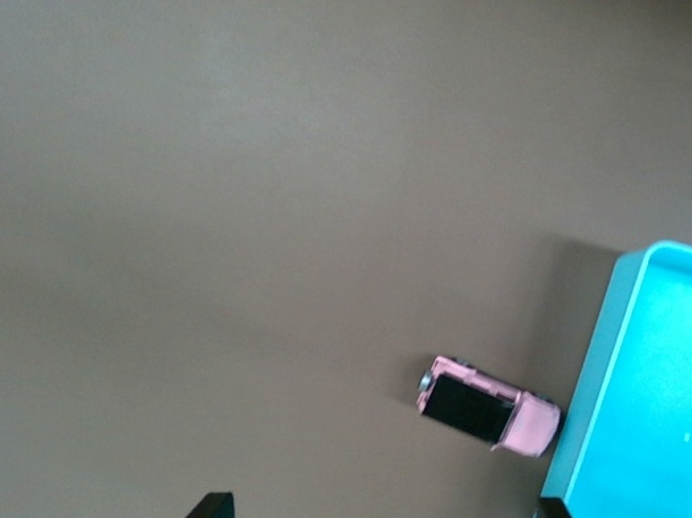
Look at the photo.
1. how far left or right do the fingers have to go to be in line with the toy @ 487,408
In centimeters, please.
6.8 cm to the right
